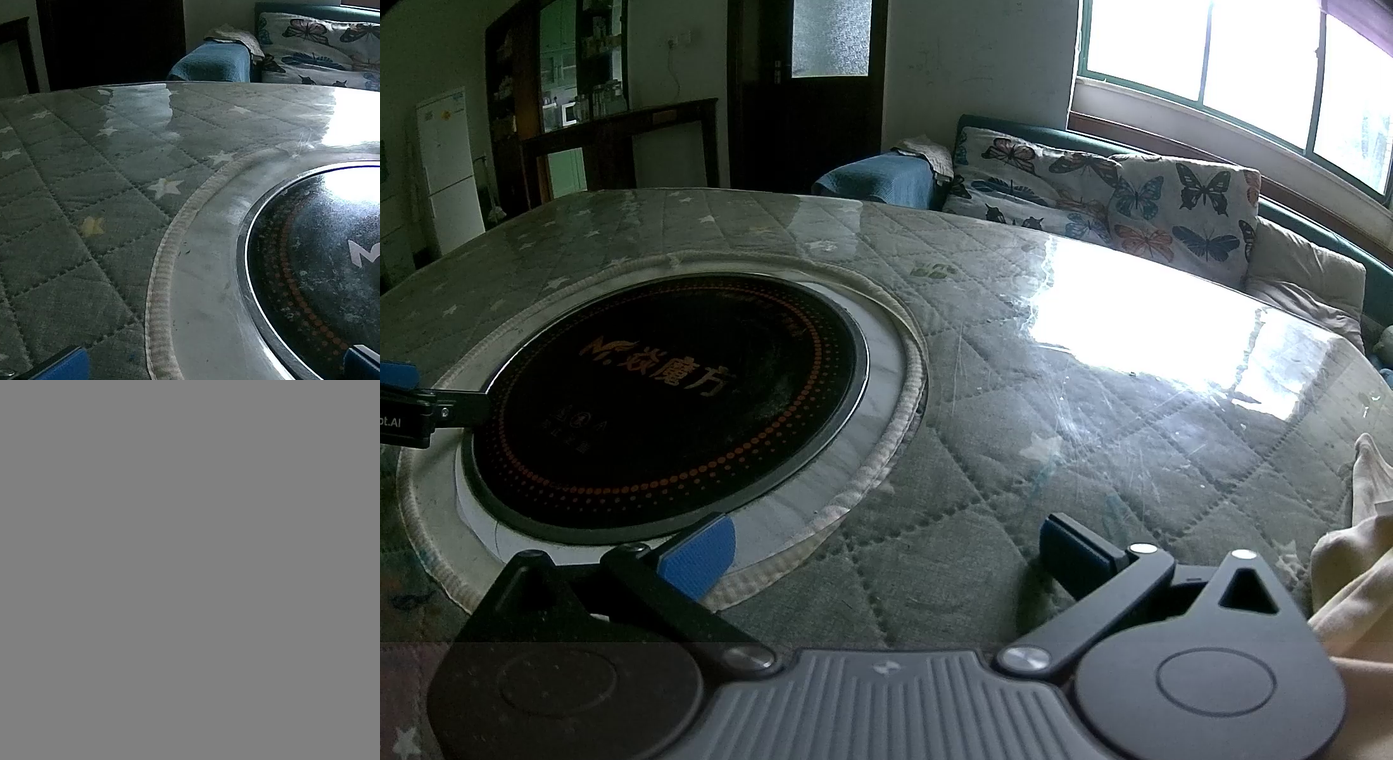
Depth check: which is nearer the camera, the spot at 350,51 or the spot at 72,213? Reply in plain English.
the spot at 72,213
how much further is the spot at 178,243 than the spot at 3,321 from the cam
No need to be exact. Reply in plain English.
Close to 0.04 m.
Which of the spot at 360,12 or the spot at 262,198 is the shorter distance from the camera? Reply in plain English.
The spot at 262,198.
